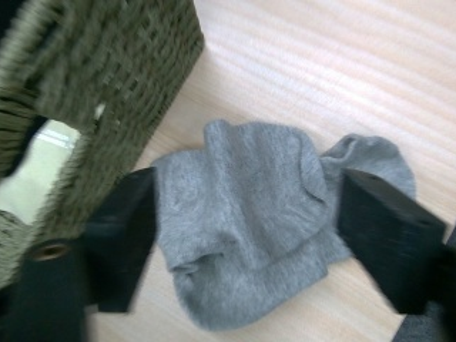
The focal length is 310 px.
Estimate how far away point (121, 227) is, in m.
0.068
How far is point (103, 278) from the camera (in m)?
0.069
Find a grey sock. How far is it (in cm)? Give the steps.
Pixel: (254, 214)
Endpoints: (167, 264), (365, 137)
Size in pixels = sqrt((365 - 167)^2 + (264 - 137)^2) = 235 px
Real size ≈ 13.9 cm
Distance from the camera = focal length * real size / size in pixels = 310 * 13.9 / 235 = 18.3 cm
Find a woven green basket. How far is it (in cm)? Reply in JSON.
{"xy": [96, 79], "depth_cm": 12.4}
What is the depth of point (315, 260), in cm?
18.1
